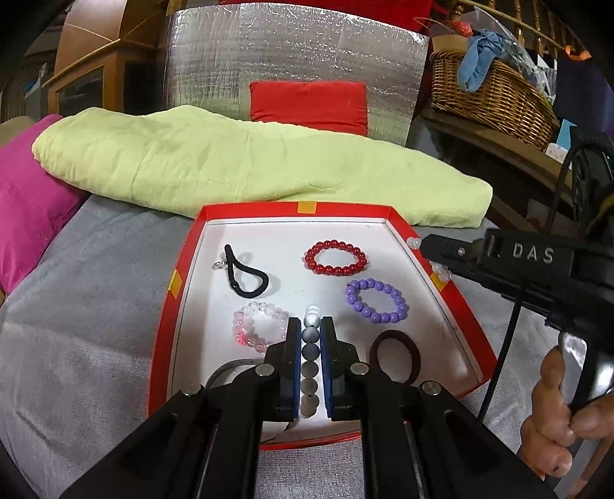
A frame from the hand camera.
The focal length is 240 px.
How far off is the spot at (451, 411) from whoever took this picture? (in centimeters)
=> Around 5.1 centimeters.
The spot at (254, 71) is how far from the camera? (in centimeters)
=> Around 61.2 centimeters.
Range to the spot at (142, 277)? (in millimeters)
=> Around 208 millimeters.
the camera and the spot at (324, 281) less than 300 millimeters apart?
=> Yes.
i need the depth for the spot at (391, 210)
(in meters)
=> Around 0.320 meters.
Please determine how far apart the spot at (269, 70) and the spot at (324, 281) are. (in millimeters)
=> Around 806 millimeters.
